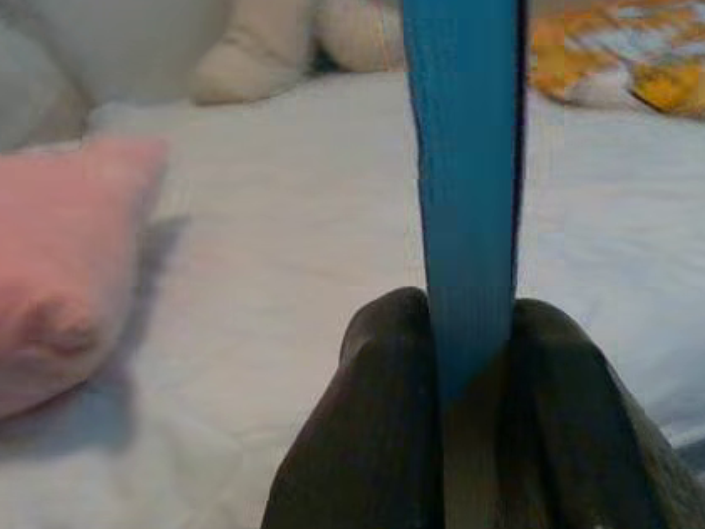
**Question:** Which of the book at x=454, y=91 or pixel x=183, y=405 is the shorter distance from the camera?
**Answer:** The book at x=454, y=91, I think.

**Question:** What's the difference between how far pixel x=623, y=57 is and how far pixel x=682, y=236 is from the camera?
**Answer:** Around 531 mm, I think.

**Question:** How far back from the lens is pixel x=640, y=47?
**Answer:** It's 1144 mm away.

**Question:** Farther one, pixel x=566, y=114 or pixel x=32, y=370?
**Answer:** Pixel x=566, y=114 lies farther out.

